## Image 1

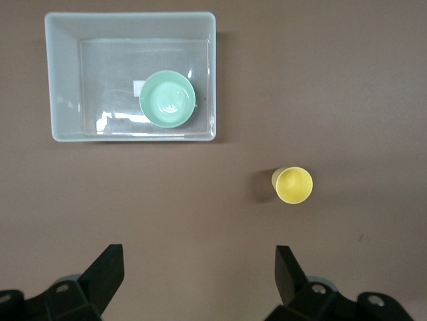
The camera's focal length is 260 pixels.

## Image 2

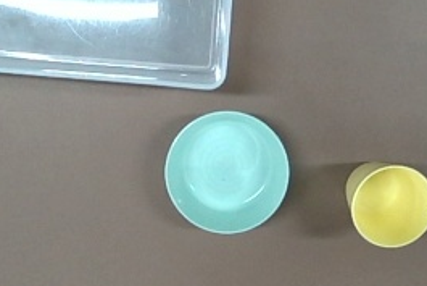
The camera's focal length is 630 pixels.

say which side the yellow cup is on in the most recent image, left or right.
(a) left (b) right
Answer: (b)
